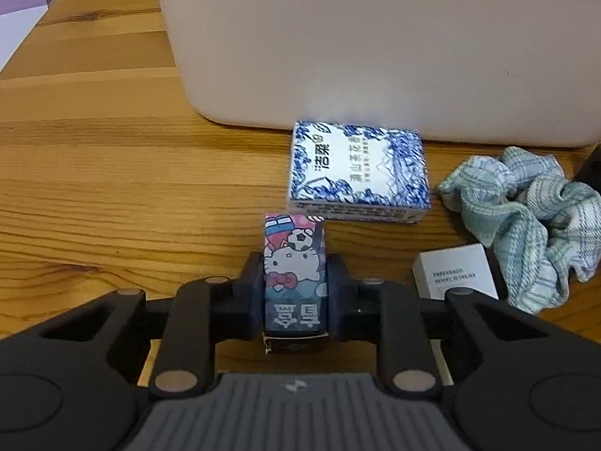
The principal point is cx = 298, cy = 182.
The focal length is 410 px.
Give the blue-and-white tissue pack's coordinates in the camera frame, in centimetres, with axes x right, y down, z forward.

(2.7, 0.3, 17.8)

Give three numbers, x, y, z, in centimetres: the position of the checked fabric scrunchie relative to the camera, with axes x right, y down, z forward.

(9.5, 2.4, 14.5)

